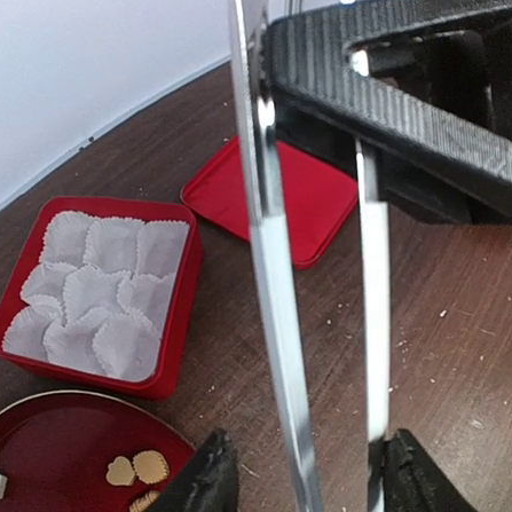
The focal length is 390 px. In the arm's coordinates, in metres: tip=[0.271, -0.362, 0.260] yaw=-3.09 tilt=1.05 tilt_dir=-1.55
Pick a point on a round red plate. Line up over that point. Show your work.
Round red plate: pixel (55, 442)
Spot straight below the gripper: (309, 449)
Offset right in the picture ~ -0.220 m
Offset up in the picture ~ 0.001 m
Picture right, in the arm's axes = (cos(yaw), sin(yaw)) = (cos(-3.09), sin(-3.09)) = (-0.999, -0.052)
Picture up, in the arm's axes = (-sin(yaw), cos(yaw)) = (0.052, -0.999)
Move = offset right * picture right + offset up * picture up = -0.220 * (-0.999, -0.052) + 0.001 * (0.052, -0.999) = (0.220, 0.010) m
Target = tip + move = (0.271, -0.362) + (0.220, 0.010) = (0.491, -0.352) m
Distance to move = sqrt(0.220**2 + 0.010**2) = 0.220 m
Lined up to begin with (within 0.02 m)? 0.220 >= 0.02, so no
